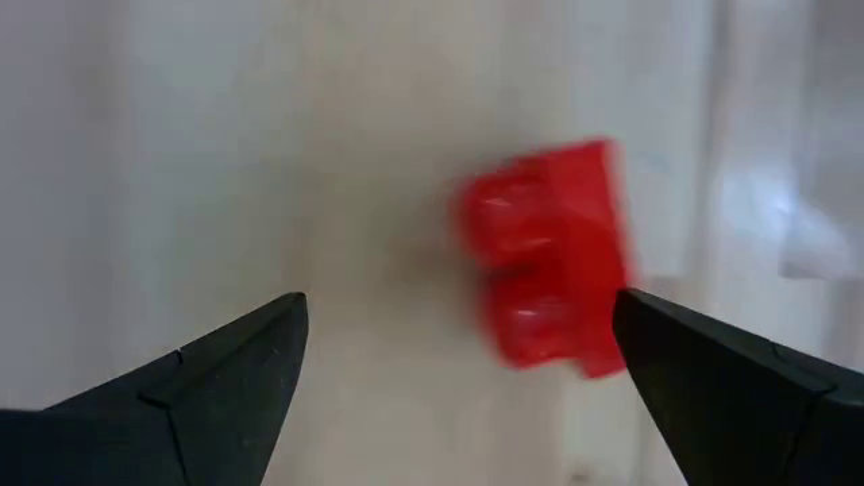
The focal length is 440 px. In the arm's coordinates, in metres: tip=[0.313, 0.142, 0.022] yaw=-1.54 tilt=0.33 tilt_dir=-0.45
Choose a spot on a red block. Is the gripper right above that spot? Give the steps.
Red block: pixel (547, 255)
Spot straight below the gripper: (449, 292)
Error right in the picture ≈ 0.022 m
Error up in the picture ≈ 0.014 m
Picture right, in the arm's axes = (cos(yaw), sin(yaw)) = (cos(-1.54), sin(-1.54)) = (0.031, -1.000)
Picture up, in the arm's axes = (-sin(yaw), cos(yaw)) = (1.000, 0.031)
Move = error right × picture right + error up × picture up = 0.022 × (0.031, -1.000) + 0.014 × (1.000, 0.031) = (0.015, -0.022) m
New position = tip + move = (0.313, 0.142) + (0.015, -0.022) = (0.328, 0.120) m
Length of the move = √(0.015² + (-0.022)²) = 0.027 m
Lined up (within 0.02 m)? 0.027 ≥ 0.02, so no
